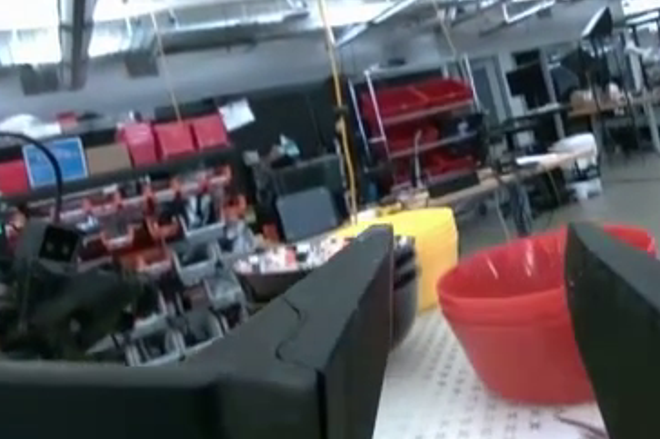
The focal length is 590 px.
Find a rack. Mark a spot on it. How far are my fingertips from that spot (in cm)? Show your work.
Where the fingertips would meet: pixel (474, 246), depth: about 10.9 cm
Rack: pixel (405, 111), depth: about 475.3 cm
Forward = object depth - fingertip depth = 475.3 - 10.9 = 464.4 cm
Right of the fingertips: about -11.3 cm
Down from the fingertips: about -29.9 cm
Total distance = sqrt(forward^2 + right^2 + down^2) = sqrt(464.4^2 + (-11.3)^2 + (-29.9)^2) = 465.5 cm
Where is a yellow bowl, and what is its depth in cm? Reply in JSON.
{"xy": [434, 229], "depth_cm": 47.5}
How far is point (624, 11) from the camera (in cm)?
574.0
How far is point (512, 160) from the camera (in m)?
3.325
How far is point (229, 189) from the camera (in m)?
2.427
